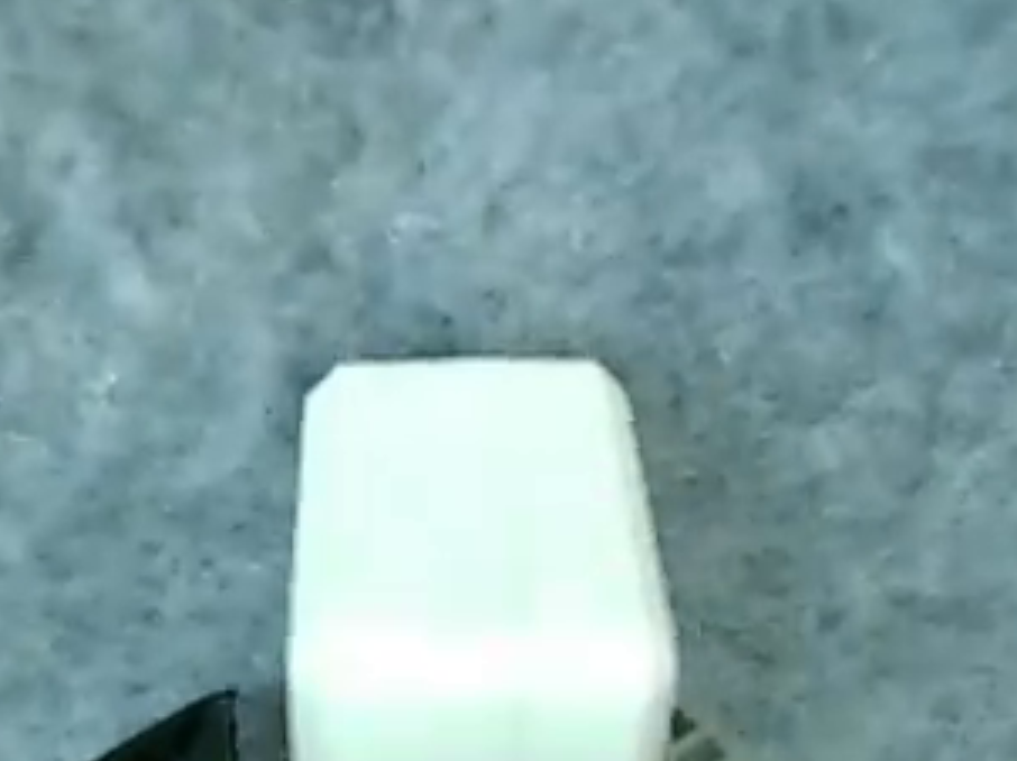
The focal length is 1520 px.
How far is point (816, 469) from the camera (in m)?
0.113
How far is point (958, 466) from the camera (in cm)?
11.4
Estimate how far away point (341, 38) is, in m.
0.092
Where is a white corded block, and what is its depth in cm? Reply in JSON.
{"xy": [479, 614], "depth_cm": 9.0}
